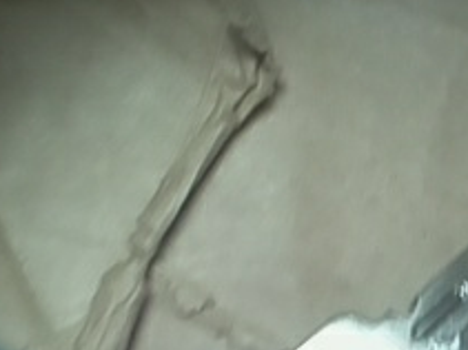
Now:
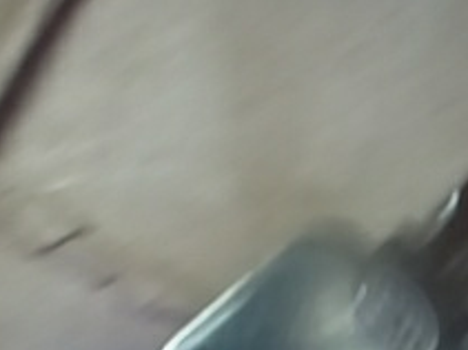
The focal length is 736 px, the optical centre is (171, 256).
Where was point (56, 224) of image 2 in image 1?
[195, 299]
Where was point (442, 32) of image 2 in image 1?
[425, 191]
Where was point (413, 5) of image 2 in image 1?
[408, 175]
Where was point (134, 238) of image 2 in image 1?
[240, 307]
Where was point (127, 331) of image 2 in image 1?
out of view
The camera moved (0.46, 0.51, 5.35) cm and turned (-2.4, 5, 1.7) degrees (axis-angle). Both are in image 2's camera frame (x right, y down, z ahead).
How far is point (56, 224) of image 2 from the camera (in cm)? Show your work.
Match in image 1: (195, 299)
Lens distortion: small
With the camera's turn undone = (195, 299) rotated by (2.4, -5, -1.7) degrees = (132, 268)
Disparity in x = 132 − 56 = 76 px
Pixels from centre = 132 − 171 = -39 px
Depth = (focal length × move right − pixels from centre × move ahead) ÷ disparity = (736 × 0.46 − (-39) × 5.35) ÷ 76 = (338.56 − (-208.65)) ÷ 76 = 547.21 ÷ 76 = 7.2 cm
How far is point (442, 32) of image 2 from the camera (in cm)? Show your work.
Match in image 1: (425, 191)
Lens distortion: small
With the camera's turn undone = (425, 191) rotated by (2.4, -5, -1.7) degrees = (354, 155)
Disparity in y = 155 − 32 = 123 px
Pixels from centre = 155 − 256 = -101 px
Depth = (focal length × move down − pixels from centre × move ahead) ÷ disparity = (736 × 0.51 − (-101) × 5.35) ÷ 123 = (375.36 − (-540.35)) ÷ 123 = 915.71 ÷ 123 = 7.4 cm
